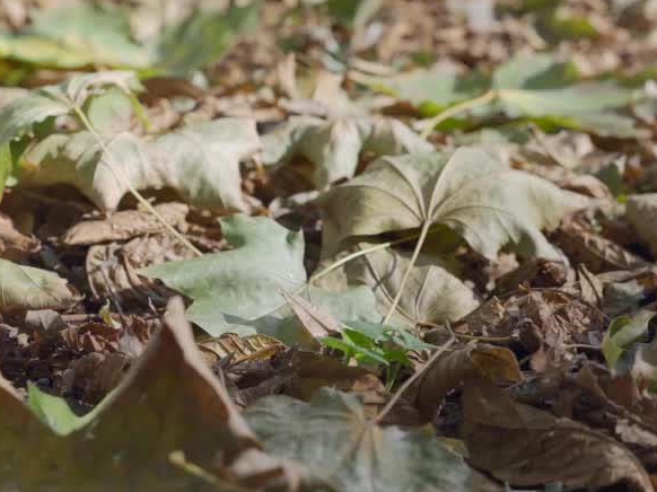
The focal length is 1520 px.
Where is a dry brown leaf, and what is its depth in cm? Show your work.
Pixel: (543, 446)
Opposite edges: (463, 414), (656, 491)
Span in the image = sqrt((656 - 463)^2 + (491 - 414)^2) = 208 px
Actual span: about 6.0 cm
Distance from the camera = focal length * actual span / span in the image = 1520 * 6.0 / 208 = 43.8 cm
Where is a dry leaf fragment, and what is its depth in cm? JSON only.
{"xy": [5, 482], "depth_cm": 40.5}
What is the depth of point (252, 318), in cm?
50.6
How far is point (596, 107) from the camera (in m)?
0.720
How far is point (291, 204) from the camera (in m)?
0.613
